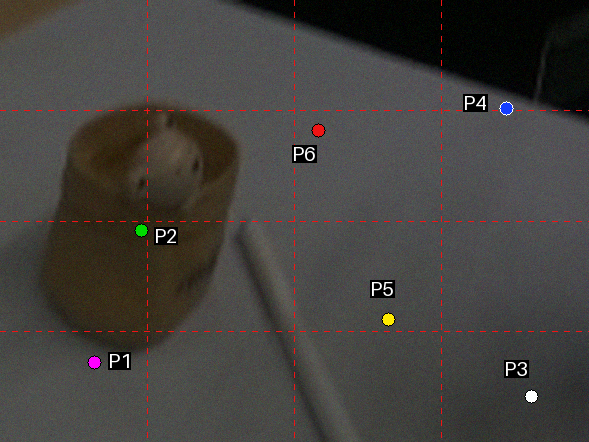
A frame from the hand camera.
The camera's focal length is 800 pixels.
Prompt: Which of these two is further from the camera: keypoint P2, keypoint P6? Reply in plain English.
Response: Keypoint P6 is further.

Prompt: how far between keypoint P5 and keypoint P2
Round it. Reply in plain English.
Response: They're about 15 centimeters apart.

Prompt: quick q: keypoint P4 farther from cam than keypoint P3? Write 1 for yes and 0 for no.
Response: 1

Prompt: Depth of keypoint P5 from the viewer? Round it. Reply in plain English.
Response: 40 centimeters or so.

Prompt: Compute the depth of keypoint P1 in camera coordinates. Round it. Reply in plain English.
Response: I'd say 33 centimeters.

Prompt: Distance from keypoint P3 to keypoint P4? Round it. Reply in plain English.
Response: Estimated: 28 centimeters.

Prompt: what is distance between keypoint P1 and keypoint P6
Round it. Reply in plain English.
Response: Best guess: 25 centimeters.

